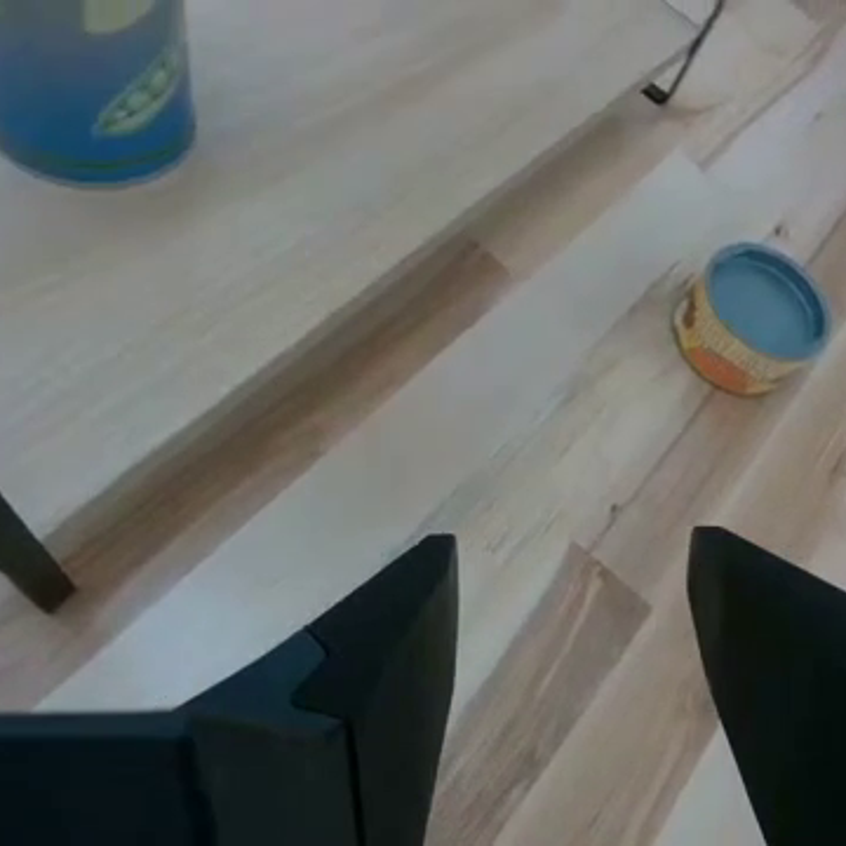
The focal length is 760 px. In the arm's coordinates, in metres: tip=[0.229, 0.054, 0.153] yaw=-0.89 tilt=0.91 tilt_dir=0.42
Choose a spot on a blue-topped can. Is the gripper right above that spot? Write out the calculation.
Blue-topped can: pixel (78, 71)
Where the gripper would land: (373, 732)
Error right in the image ≈ -0.115 m
Error up in the image ≈ 0.160 m
Image right, in the arm's axes = (cos(yaw), sin(yaw)) = (cos(-0.89), sin(-0.89)) = (0.629, -0.777)
Image up, in the arm's axes = (-sin(yaw), cos(yaw)) = (0.777, 0.629)
Move = error right · image right + error up · image up = -0.115 · (0.629, -0.777) + 0.160 · (0.777, 0.629) = (0.052, 0.190) m
Goal = tip + move = (0.229, 0.054) + (0.052, 0.190) = (0.281, 0.244) m
Distance to move = √(0.052² + 0.190²) = 0.197 m
Lined up (within 0.02 m)? 0.197 ≥ 0.02, so no
